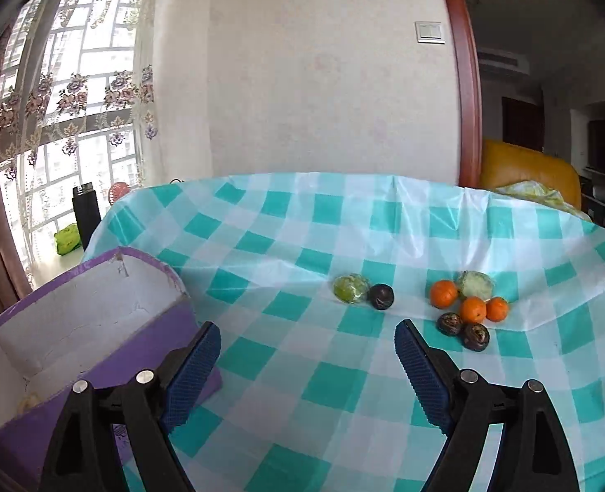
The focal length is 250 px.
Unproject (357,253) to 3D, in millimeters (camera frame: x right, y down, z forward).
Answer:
(99, 13, 449)

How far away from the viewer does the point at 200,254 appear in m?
0.417

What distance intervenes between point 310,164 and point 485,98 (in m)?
4.350

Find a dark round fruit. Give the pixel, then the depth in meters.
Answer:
(381,296), 0.347 meters

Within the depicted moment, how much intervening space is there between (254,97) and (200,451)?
3.618ft

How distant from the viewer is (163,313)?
0.176 m

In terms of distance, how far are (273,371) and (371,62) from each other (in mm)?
879

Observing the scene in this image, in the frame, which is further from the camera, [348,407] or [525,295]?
[525,295]

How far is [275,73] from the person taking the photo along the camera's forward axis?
0.825 metres

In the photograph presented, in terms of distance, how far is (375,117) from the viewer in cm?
72.8

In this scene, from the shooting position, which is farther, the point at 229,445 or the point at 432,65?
the point at 432,65

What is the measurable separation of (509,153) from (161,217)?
5.013ft

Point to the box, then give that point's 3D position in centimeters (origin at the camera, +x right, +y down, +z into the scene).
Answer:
[102,315], at (-33.3, 10.9, 31.2)

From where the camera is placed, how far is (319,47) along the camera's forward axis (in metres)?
0.708

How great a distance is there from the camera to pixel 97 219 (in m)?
0.423

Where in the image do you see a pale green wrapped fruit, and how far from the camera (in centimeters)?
[474,285], 31.8 centimeters

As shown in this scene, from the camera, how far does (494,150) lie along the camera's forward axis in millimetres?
1001

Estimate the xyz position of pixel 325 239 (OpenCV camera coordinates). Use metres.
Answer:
(0.042, -0.013, 0.475)

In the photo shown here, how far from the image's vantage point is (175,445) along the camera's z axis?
165 mm

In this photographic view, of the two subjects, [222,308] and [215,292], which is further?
[215,292]
